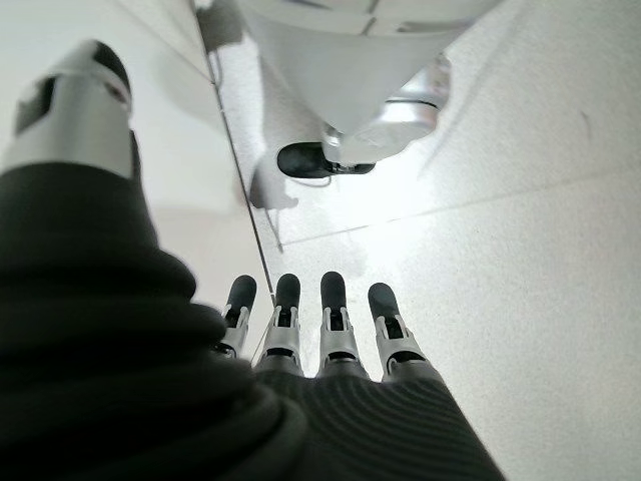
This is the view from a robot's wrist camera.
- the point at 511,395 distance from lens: 547 millimeters
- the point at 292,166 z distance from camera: 511 millimeters
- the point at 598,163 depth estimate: 481 millimeters
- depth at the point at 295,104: 510 millimeters
